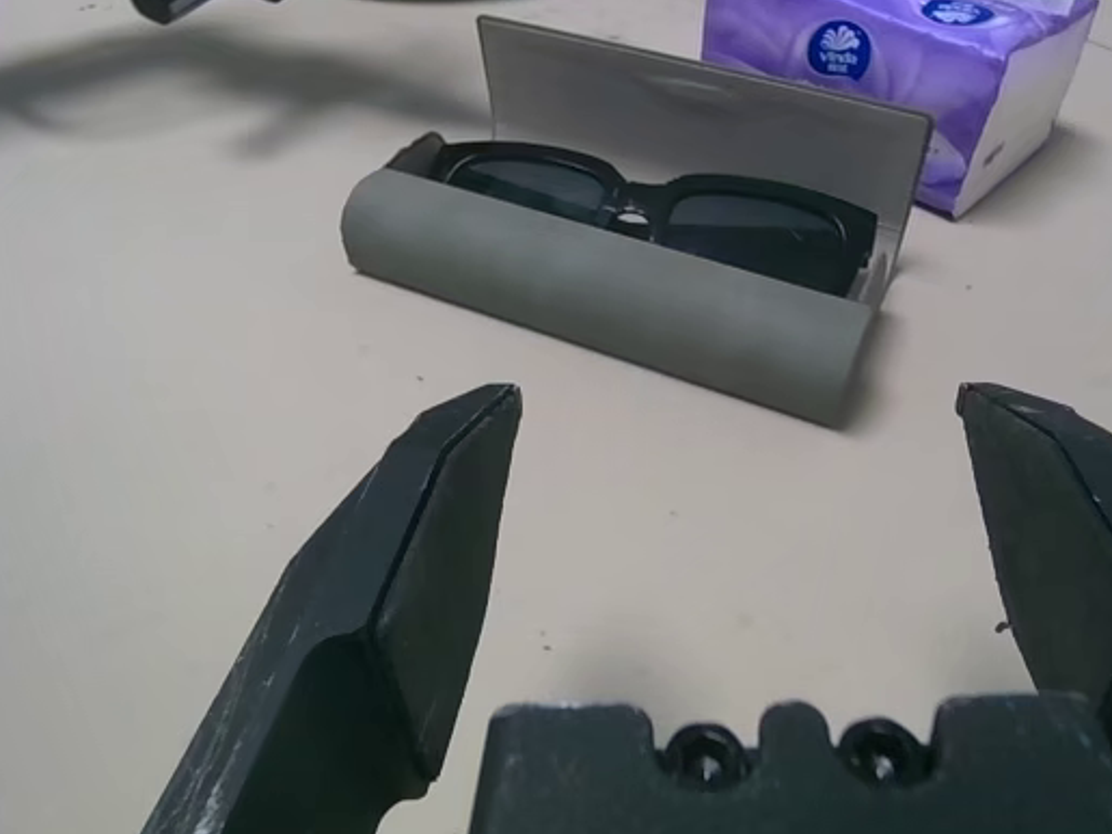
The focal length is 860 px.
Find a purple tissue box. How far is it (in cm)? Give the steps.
Location: (812, 14)
Edge pixels: (705, 41), (1056, 113)
Apparent span = √((1056 − 705)² + (113 − 41)²) = 358 px
Physical span ≈ 13.9 cm
Distance = focal length × physical span ÷ apparent span = 860 × 13.9 ÷ 358 = 33.4 cm
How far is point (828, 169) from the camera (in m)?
0.269
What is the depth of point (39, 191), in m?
0.279
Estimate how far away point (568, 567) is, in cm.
18.2
